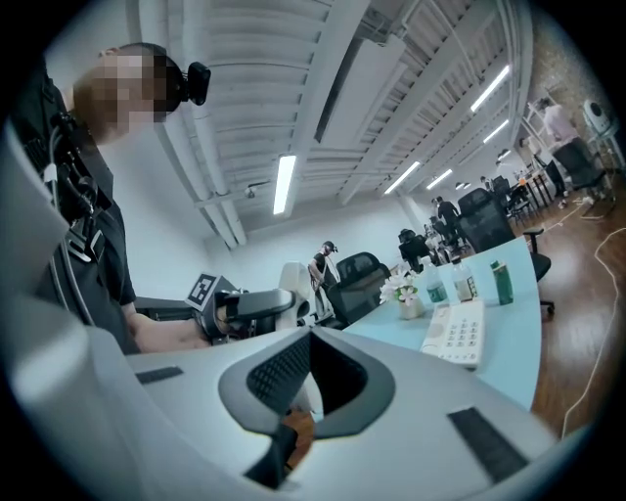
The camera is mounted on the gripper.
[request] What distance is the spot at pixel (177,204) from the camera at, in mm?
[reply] Close to 1679 mm.
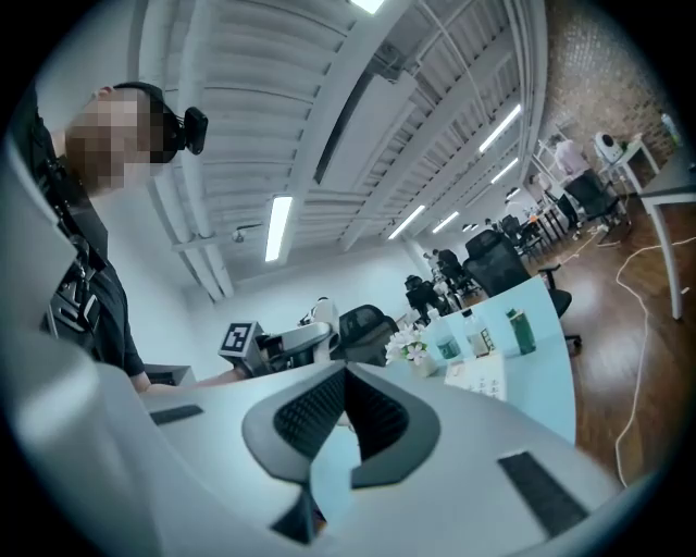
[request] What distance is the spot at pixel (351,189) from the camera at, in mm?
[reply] Close to 2252 mm.
